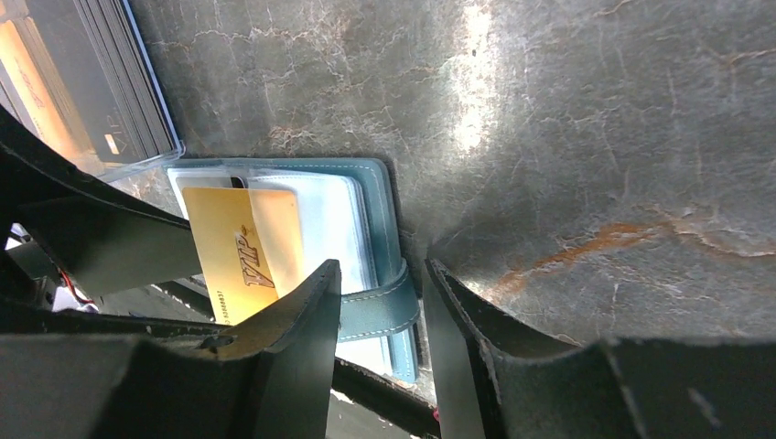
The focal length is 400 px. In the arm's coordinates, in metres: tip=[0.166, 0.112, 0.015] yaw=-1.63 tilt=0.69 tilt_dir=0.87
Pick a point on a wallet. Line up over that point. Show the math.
Wallet: pixel (354, 238)
Where the gripper would land: (390, 259)
Gap right in the image ≈ -0.014 m
Gap up in the image ≈ 0.007 m
Image right, in the arm's axes = (cos(yaw), sin(yaw)) = (cos(-1.63), sin(-1.63)) = (-0.059, -0.998)
Image up, in the arm's axes = (-sin(yaw), cos(yaw)) = (0.998, -0.059)
Move = gap right × image right + gap up × image up = -0.014 × (-0.059, -0.998) + 0.007 × (0.998, -0.059) = (0.008, 0.014) m
New position = tip + move = (0.166, 0.112) + (0.008, 0.014) = (0.174, 0.126) m
Length of the move = √(0.008² + 0.014²) = 0.016 m
Lined up before the move (within 0.02 m)? 0.016 < 0.02, so yes
